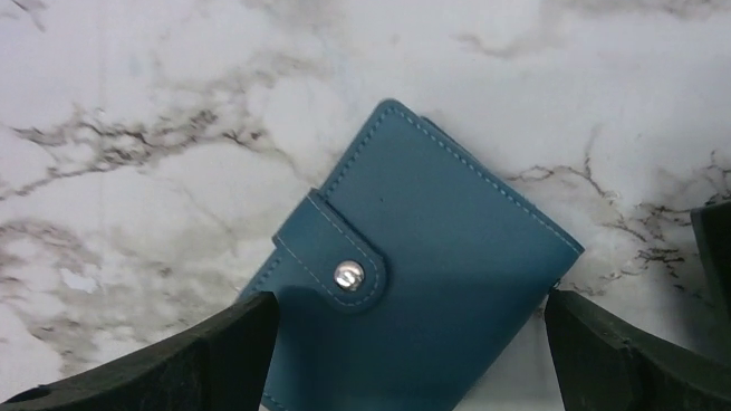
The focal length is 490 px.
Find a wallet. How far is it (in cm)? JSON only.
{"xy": [419, 260], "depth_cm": 15.2}
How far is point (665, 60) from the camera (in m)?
0.164
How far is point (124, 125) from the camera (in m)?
0.182
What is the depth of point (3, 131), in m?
0.187
